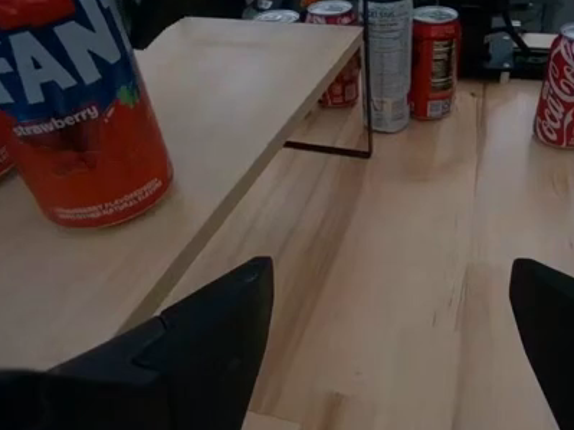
Measured in 3D, the distance from the surface at (x=551, y=304) to the surface at (x=499, y=107) is 54.9 cm.
The estimated distance from the surface at (x=394, y=271) to the surface at (x=409, y=383) is 10.1 cm.
Looking through the camera, the surface at (x=186, y=386) is about 6.7 cm away.
As far as I can tell, the surface at (x=499, y=107) is 56.1 cm from the camera.
The surface at (x=400, y=242) and the surface at (x=186, y=386) are 35.8 cm apart.
Along the camera's viewing axis, the surface at (x=409, y=383) is 30.6 cm out.
Between the surface at (x=551, y=304) and the surface at (x=394, y=271), the object deeper in the scene is the surface at (x=394, y=271).
